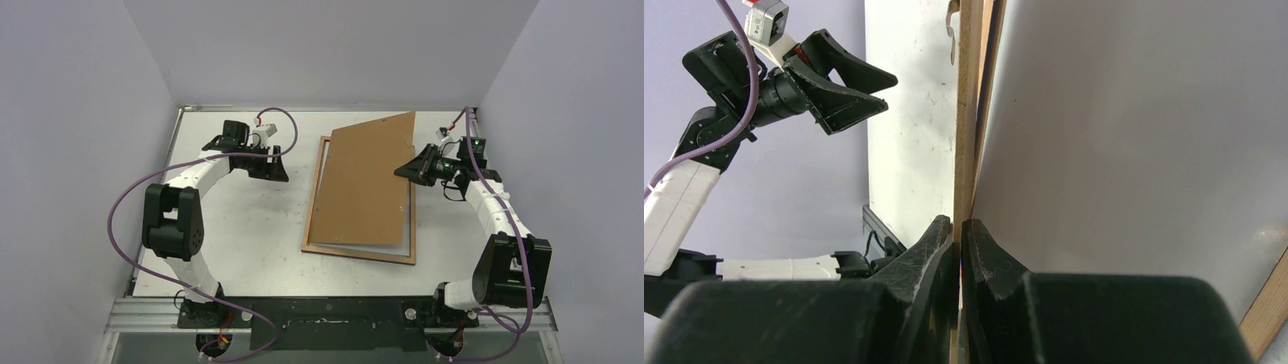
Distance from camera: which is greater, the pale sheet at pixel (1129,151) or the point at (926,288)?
the pale sheet at pixel (1129,151)
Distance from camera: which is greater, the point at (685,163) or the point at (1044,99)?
the point at (685,163)
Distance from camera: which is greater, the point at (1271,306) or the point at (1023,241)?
the point at (1023,241)
